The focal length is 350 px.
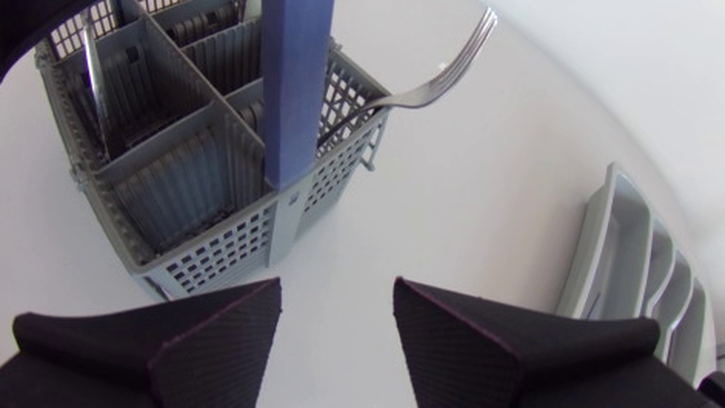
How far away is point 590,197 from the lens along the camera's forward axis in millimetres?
380

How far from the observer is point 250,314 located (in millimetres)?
89

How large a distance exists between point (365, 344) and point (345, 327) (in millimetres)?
19

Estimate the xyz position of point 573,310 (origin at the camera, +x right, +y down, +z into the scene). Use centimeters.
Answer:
(17.3, 8.7, 24.0)

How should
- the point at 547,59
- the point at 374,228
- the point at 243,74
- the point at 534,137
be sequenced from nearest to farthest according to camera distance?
the point at 243,74 → the point at 374,228 → the point at 534,137 → the point at 547,59

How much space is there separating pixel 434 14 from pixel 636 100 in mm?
402

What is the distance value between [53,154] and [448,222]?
36.3cm

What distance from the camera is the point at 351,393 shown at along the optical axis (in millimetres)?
215

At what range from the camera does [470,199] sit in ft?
1.044

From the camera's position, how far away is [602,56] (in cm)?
46.9

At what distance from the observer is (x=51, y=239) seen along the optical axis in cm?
19.2

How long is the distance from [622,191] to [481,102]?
210 millimetres

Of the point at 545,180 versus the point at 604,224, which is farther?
the point at 545,180

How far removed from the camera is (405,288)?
0.369 feet

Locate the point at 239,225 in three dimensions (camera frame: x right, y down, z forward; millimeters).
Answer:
(-55, 10, 149)

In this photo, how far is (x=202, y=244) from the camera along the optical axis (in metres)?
0.137

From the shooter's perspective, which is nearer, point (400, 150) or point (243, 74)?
point (243, 74)

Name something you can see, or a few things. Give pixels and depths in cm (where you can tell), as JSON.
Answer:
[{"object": "fork", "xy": [445, 73]}, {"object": "basket", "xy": [225, 236], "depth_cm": 14.8}, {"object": "white organizer", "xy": [627, 268], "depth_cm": 30.6}]
